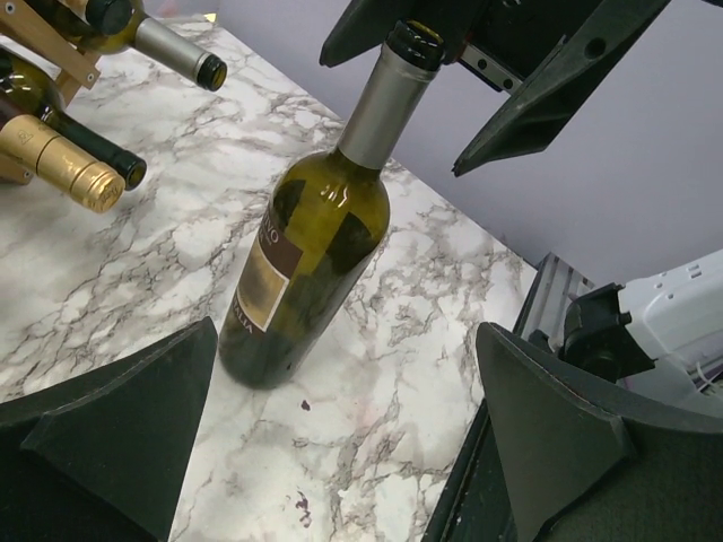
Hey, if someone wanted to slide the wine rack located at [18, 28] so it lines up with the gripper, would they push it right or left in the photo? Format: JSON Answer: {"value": "right"}
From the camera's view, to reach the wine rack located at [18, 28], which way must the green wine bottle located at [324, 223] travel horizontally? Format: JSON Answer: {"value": "left"}
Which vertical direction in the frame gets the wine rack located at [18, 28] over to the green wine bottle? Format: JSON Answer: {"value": "down"}
